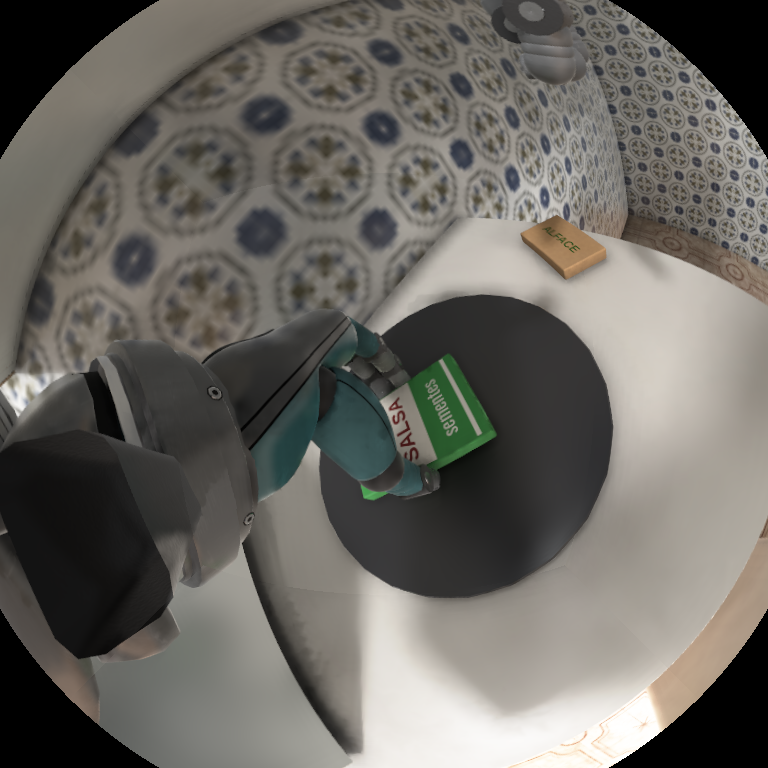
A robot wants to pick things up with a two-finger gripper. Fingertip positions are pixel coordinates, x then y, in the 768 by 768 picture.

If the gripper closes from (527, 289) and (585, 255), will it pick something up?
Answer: No

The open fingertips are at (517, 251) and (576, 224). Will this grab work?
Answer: Yes

